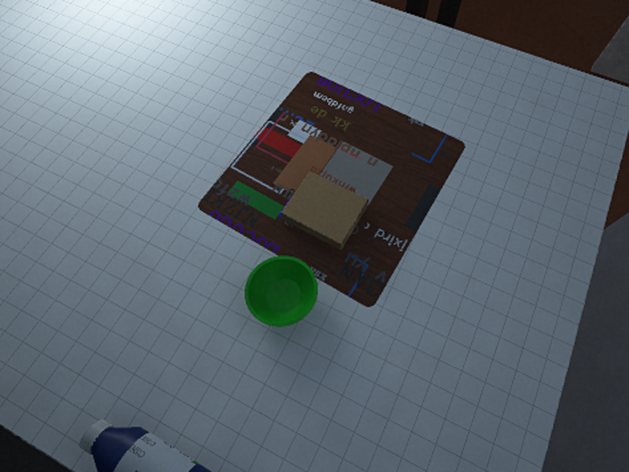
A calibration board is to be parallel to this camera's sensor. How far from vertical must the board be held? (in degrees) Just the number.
66

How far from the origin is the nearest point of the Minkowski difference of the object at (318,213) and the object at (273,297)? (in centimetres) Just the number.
5

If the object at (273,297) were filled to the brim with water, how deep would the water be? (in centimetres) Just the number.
2

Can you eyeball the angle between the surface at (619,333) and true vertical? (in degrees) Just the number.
0

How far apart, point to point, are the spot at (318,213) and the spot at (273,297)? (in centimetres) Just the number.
12

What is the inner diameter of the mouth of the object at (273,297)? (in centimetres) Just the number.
8

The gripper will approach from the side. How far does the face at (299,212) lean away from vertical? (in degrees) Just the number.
89

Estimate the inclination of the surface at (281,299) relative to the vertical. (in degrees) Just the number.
90

